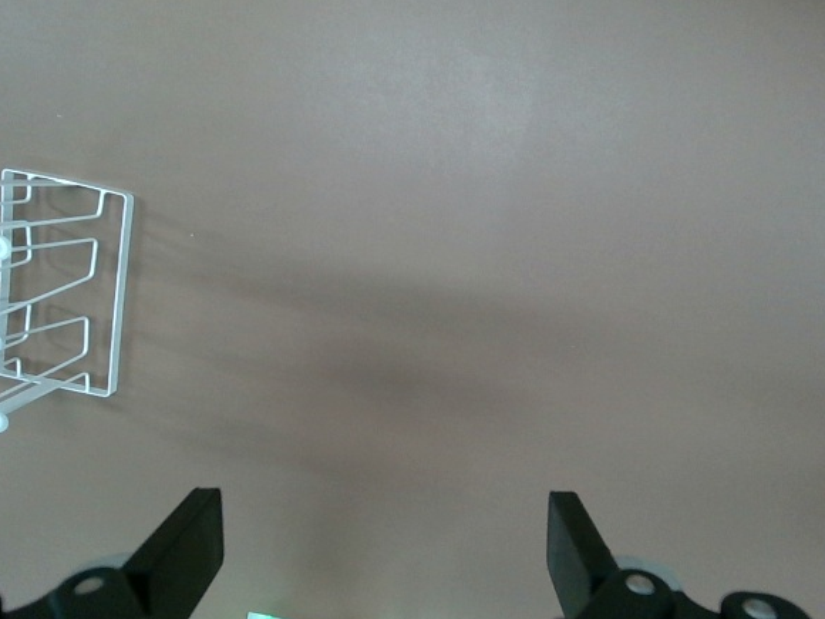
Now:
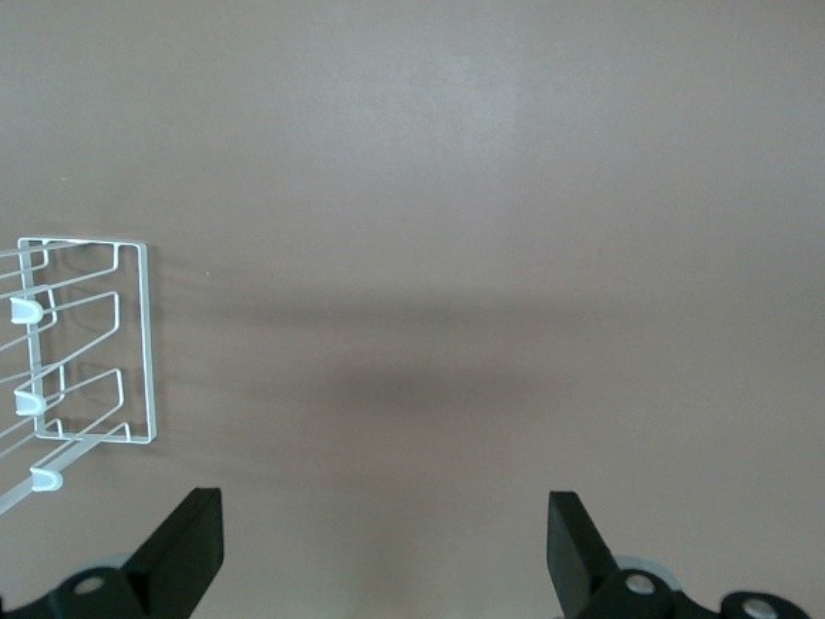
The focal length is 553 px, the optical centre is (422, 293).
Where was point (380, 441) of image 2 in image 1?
[341, 431]
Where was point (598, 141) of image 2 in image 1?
[606, 165]
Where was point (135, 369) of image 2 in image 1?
[104, 320]
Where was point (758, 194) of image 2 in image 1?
[757, 243]
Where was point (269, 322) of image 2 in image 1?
[247, 294]
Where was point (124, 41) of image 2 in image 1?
out of view
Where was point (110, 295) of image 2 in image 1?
[89, 241]
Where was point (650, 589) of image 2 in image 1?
on the gripper
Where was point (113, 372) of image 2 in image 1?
[81, 319]
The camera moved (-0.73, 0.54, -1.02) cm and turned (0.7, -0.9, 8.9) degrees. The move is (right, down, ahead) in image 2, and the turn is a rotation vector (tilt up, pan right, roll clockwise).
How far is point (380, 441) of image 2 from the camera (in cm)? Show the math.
Match in image 1: (341, 431)
Lens distortion: small
Corrected for the turn = (341, 431) rotated by (-0.7, 0.9, -8.9) degrees = (372, 448)
Parallax in x = 372 - 380 = -8 px, too small to triangulate
Estimated depth: about 62.7 cm
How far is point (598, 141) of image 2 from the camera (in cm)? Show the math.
Match in image 1: (606, 165)
Lens distortion: small
Corrected for the turn = (606, 165) rotated by (-0.7, 0.9, -8.9) degrees = (593, 144)
Parallax in x = 593 - 598 = -5 px, too small to triangulate
Estimated depth: about 55.6 cm
